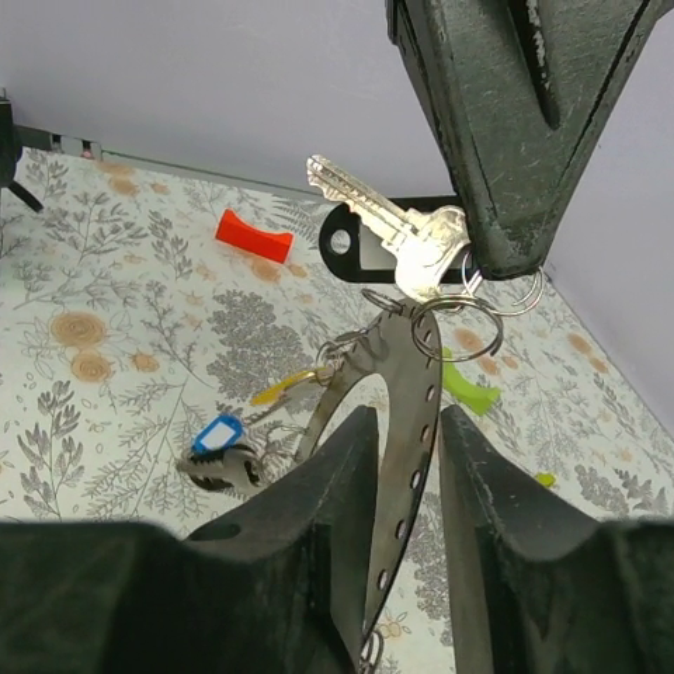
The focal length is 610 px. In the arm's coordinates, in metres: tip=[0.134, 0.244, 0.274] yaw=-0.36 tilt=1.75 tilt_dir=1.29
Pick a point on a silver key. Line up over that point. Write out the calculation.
Silver key: at (423, 238)
Spot straight below the gripper: (397, 433)
Error right in the picture ≈ -0.011 m, after correcting for the viewing angle (in raw pixels, the point is right of the landing spot)
Error up in the picture ≈ 0.027 m
Picture right, in the arm's axes = (cos(yaw), sin(yaw)) = (cos(-0.36), sin(-0.36)) = (0.936, -0.352)
Picture up, in the arm's axes = (-sin(yaw), cos(yaw)) = (0.352, 0.936)
Move = error right × picture right + error up × picture up = -0.011 × (0.936, -0.352) + 0.027 × (0.352, 0.936) = (-0.001, 0.029) m
New position = tip + move = (0.134, 0.244) + (-0.001, 0.029) = (0.133, 0.273) m
Distance to move = √((-0.001)² + 0.029²) = 0.029 m
Lined up already (within 0.02 m)? 0.029 ≥ 0.02, so no
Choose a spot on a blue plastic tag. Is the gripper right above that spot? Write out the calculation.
Blue plastic tag: at (216, 438)
Spot straight below the gripper: (397, 433)
Error right in the picture ≈ -0.035 m
Error up in the picture ≈ 0.201 m
Picture right, in the arm's axes = (cos(yaw), sin(yaw)) = (cos(-0.36), sin(-0.36)) = (0.936, -0.352)
Picture up, in the arm's axes = (-sin(yaw), cos(yaw)) = (0.352, 0.936)
Move = error right × picture right + error up × picture up = -0.035 × (0.936, -0.352) + 0.201 × (0.352, 0.936) = (0.038, 0.200) m
New position = tip + move = (0.134, 0.244) + (0.038, 0.200) = (0.172, 0.444) m
Distance to move = √(0.038² + 0.200²) = 0.204 m
Lined up (within 0.02 m)? 0.204 ≥ 0.02, so no
